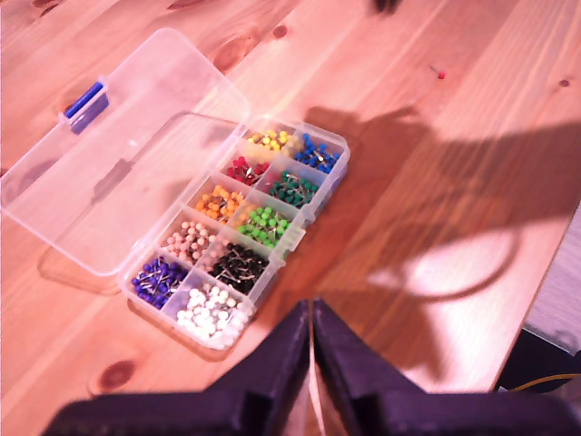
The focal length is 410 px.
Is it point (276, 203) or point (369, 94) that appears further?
point (369, 94)

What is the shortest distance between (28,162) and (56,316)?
0.078 meters

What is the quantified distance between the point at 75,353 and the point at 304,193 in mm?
137

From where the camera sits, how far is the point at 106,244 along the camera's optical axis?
0.226 metres

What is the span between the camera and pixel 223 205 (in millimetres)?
222

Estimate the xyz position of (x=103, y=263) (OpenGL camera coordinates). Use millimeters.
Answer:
(-104, -22, -221)

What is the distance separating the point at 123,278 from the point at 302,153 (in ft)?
0.380

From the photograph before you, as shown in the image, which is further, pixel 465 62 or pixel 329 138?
pixel 465 62

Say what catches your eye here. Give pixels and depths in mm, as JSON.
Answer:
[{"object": "box", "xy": [218, 232], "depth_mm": 215}]

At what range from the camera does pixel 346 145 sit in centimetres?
22.0

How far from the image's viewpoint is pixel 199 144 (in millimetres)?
254

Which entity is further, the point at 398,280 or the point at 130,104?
the point at 130,104

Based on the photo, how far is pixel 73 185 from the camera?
0.812ft

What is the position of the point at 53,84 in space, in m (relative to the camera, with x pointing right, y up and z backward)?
(-0.176, 0.100, -0.297)

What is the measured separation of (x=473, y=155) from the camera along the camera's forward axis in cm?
22.9

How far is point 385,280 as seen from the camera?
0.200 meters

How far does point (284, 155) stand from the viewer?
22.5 cm
